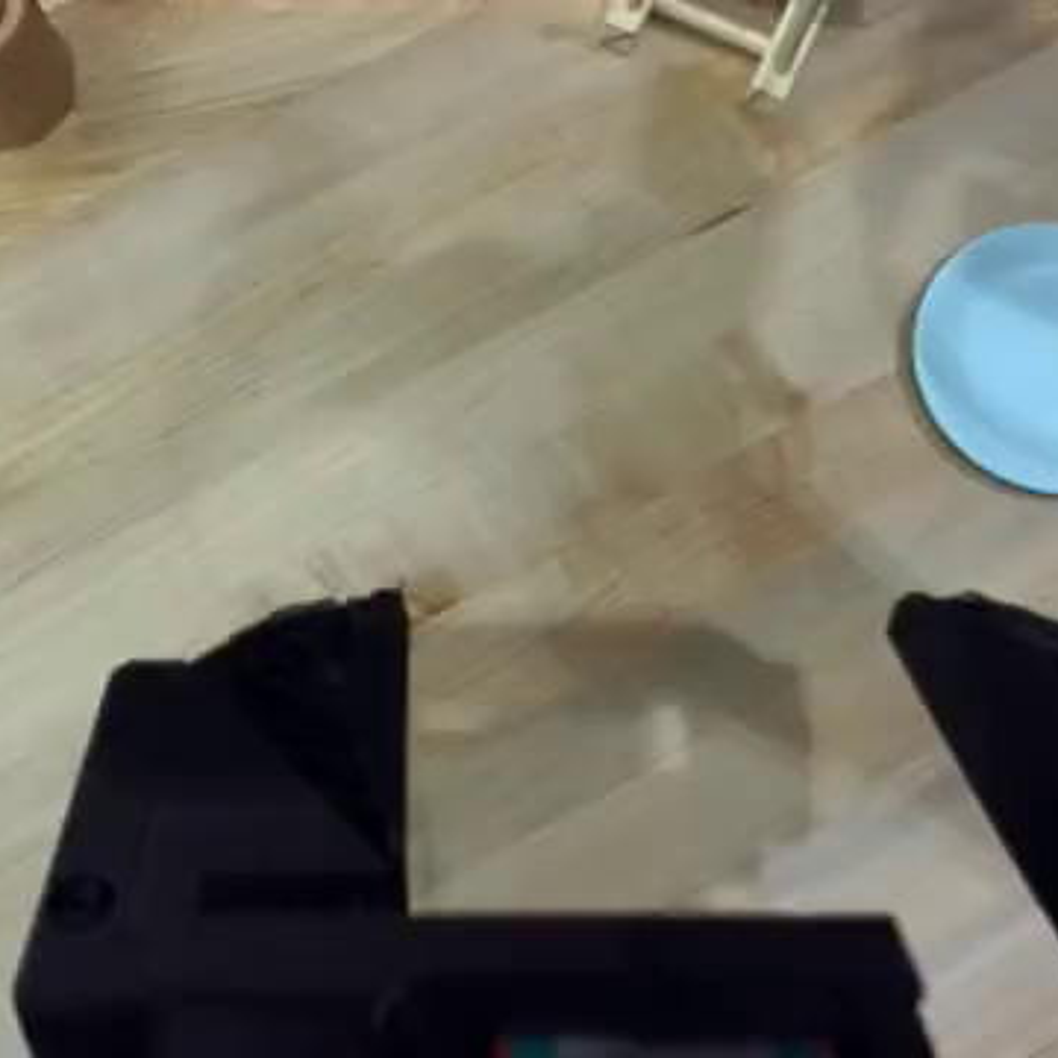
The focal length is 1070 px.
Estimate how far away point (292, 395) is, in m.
0.443
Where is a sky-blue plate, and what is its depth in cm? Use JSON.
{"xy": [1053, 321], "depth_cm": 43.8}
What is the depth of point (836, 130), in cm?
46.0
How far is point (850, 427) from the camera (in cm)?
43.7
